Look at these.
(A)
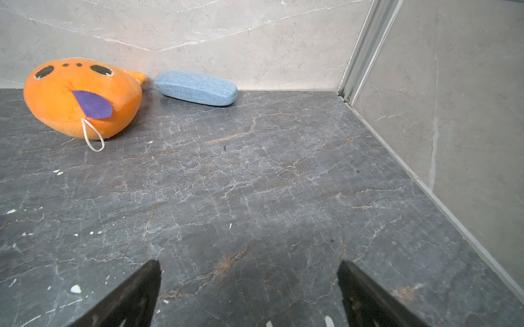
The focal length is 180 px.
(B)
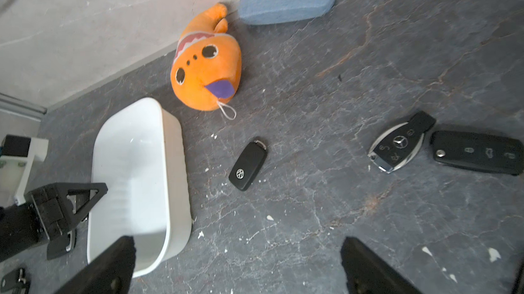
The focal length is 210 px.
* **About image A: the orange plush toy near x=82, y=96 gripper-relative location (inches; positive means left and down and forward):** [+7.4, -2.4, +5.7]
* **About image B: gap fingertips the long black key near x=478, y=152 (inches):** 9.8
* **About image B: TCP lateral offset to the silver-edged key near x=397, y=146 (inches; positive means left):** -6.6
